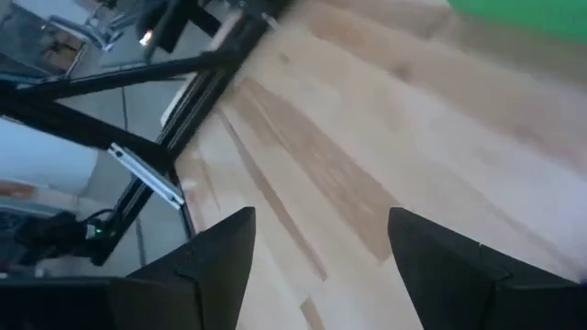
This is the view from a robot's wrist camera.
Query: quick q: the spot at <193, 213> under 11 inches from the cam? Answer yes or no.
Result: no
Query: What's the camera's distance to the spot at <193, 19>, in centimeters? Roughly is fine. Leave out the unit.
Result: 82
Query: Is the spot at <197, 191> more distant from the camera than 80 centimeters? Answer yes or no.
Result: no
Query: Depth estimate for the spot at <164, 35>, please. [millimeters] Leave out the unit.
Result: 740
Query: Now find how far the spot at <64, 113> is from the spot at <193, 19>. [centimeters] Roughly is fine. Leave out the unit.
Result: 51
